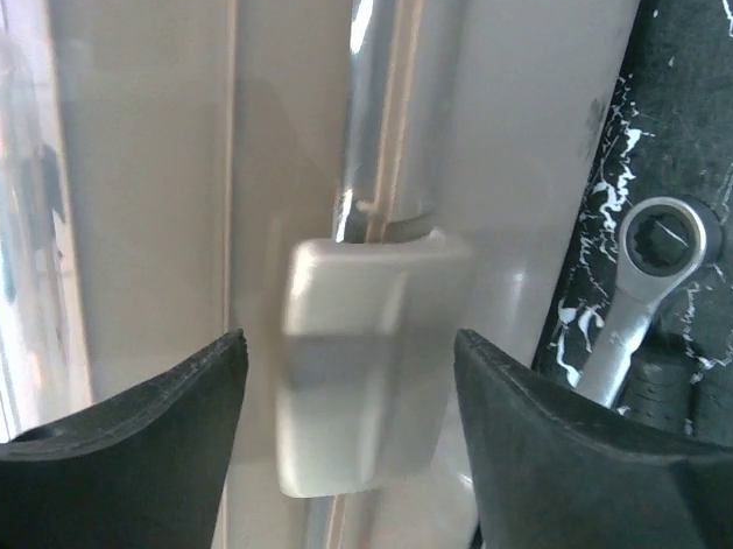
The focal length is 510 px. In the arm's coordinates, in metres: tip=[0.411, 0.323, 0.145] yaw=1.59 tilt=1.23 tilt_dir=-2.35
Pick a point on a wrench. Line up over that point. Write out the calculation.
Wrench: pixel (671, 229)
Going straight down, the gripper lands at: (348, 339)
Offset right in the picture ≈ 0.020 m
Offset up in the picture ≈ 0.031 m
Picture right, in the arm's axes = (cos(yaw), sin(yaw)) = (cos(1.59), sin(1.59)) = (-0.019, 1.000)
Picture up, in the arm's axes = (-sin(yaw), cos(yaw)) = (-1.000, -0.019)
Move = offset right × picture right + offset up × picture up = 0.020 × (-0.019, 1.000) + 0.031 × (-1.000, -0.019) = (-0.031, 0.019) m
New position = tip + move = (0.411, 0.323) + (-0.031, 0.019) = (0.380, 0.342) m
Distance to move = √((-0.031)² + 0.019²) = 0.036 m
Lined up before the move (within 0.02 m)? 0.036 ≥ 0.02, so no
